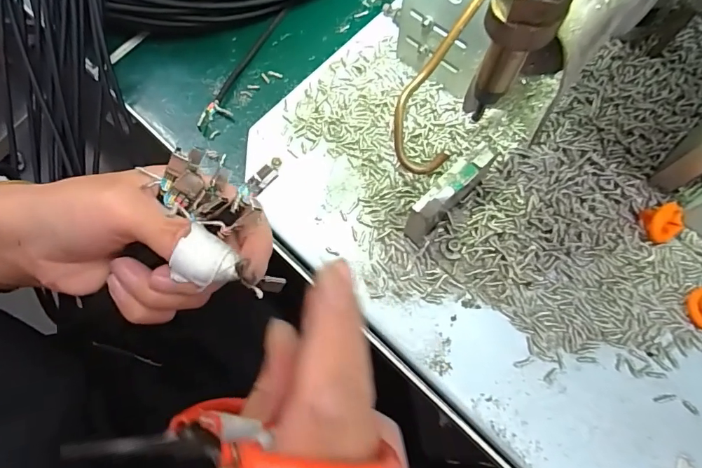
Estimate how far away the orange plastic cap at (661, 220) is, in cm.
22.2
